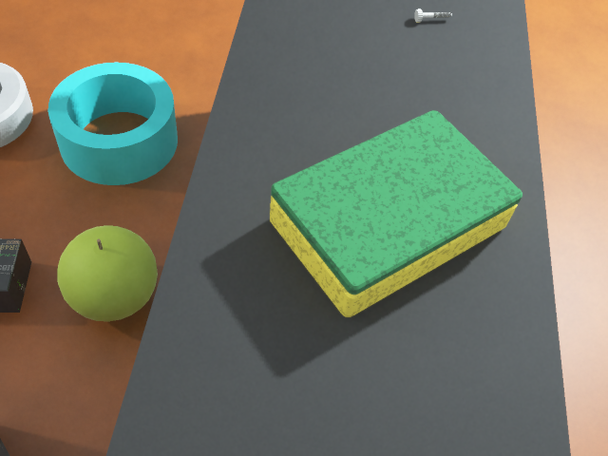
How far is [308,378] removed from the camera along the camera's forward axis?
26.2 centimetres

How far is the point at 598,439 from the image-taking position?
1.640 feet

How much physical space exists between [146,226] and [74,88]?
0.142 metres

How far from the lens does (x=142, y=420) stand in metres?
0.248

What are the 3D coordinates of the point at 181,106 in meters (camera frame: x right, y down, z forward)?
(-0.120, -0.119, 0.667)

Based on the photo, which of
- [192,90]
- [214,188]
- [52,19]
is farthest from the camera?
[52,19]

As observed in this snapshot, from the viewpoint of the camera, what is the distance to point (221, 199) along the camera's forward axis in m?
0.310

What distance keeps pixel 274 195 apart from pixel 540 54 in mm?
575

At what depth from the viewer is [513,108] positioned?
361mm

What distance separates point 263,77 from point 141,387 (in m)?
0.179

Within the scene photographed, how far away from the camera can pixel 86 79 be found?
61.1 centimetres

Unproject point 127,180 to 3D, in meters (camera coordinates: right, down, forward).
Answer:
(-0.156, -0.042, 0.601)

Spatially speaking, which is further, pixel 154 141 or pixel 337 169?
pixel 154 141

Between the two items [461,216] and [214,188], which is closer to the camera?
[461,216]

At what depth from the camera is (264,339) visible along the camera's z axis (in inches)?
10.66

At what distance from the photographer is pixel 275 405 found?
255 millimetres

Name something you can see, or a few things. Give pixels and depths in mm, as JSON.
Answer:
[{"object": "sponge", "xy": [390, 210], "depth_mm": 282}]

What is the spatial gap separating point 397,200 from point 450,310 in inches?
2.01
